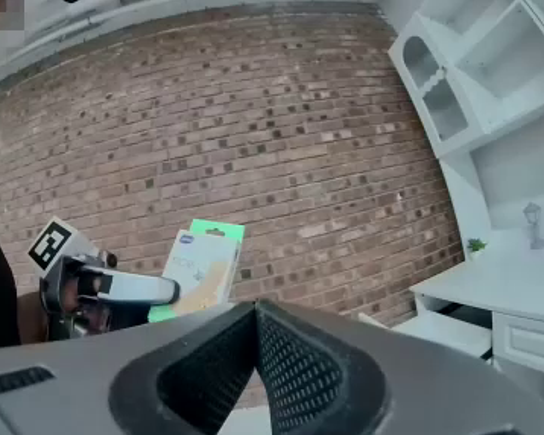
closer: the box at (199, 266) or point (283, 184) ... The box at (199, 266)
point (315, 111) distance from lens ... 106.1 centimetres
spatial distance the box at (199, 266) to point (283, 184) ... 80.9 centimetres
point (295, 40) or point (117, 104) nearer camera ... Point (117, 104)
